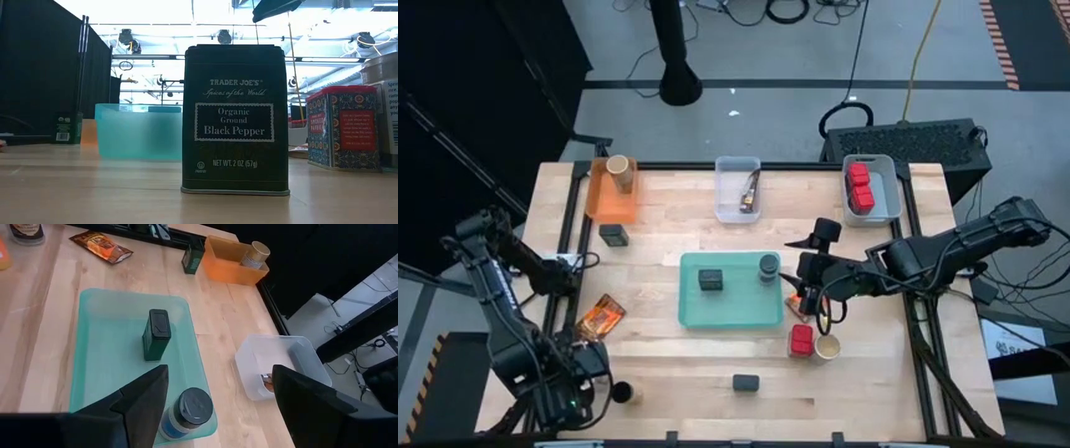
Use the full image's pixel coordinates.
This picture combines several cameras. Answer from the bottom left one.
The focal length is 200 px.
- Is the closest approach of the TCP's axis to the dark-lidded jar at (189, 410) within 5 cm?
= No
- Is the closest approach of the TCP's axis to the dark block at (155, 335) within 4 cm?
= No
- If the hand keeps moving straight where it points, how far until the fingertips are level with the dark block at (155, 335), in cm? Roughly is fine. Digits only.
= 19
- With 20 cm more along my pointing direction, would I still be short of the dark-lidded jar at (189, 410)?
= No
